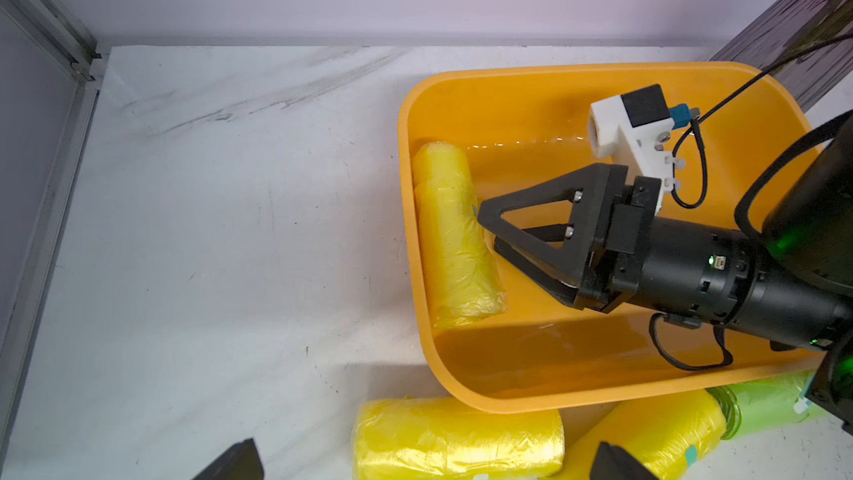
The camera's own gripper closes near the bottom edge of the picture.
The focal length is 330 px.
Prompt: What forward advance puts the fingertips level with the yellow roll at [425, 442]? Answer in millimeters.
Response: 81mm.

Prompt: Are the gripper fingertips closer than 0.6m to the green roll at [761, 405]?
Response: Yes.

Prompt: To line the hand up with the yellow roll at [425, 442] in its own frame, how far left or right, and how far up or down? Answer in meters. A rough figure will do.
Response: 0.01m to the left, 0.09m down.

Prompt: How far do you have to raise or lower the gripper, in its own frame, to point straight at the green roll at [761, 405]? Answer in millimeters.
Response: 91mm down.

